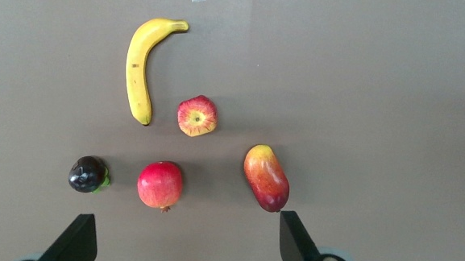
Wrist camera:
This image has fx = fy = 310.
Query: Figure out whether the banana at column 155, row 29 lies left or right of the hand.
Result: left
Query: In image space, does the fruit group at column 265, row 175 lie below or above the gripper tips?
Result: above
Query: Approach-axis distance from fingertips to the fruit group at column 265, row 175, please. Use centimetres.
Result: 34.4 cm
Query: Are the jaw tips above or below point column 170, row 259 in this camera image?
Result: above
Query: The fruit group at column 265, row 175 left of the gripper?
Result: no
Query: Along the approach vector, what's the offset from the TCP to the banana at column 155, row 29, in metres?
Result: 0.360 m
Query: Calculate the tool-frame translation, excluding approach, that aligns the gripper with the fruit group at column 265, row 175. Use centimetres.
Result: right by 10.2 cm, down by 8.9 cm
